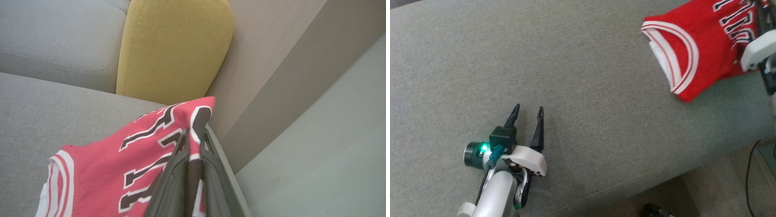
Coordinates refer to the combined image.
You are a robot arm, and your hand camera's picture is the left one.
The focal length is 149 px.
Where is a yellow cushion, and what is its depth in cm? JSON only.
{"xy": [172, 48], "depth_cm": 39.9}
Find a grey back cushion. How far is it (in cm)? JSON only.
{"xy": [53, 39], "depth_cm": 45.2}
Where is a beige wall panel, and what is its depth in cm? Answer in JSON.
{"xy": [271, 75], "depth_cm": 33.2}
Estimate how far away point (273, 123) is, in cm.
45.4
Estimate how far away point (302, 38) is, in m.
0.284
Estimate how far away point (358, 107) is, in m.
0.332
